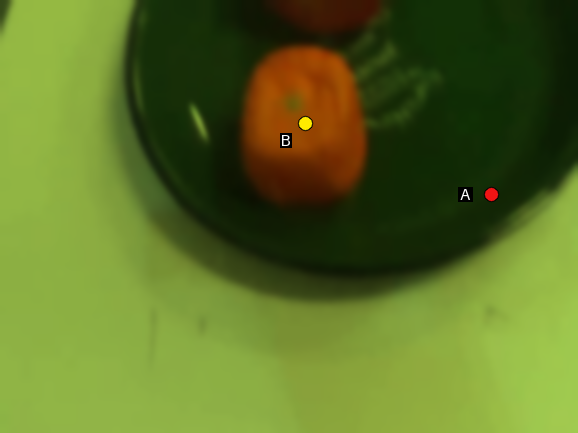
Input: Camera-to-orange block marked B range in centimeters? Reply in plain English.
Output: Maybe 37.3 cm.
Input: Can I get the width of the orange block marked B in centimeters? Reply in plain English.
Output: Around 5.7 cm across.
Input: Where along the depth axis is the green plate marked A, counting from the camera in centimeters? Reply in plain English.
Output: 38.5 cm or so.
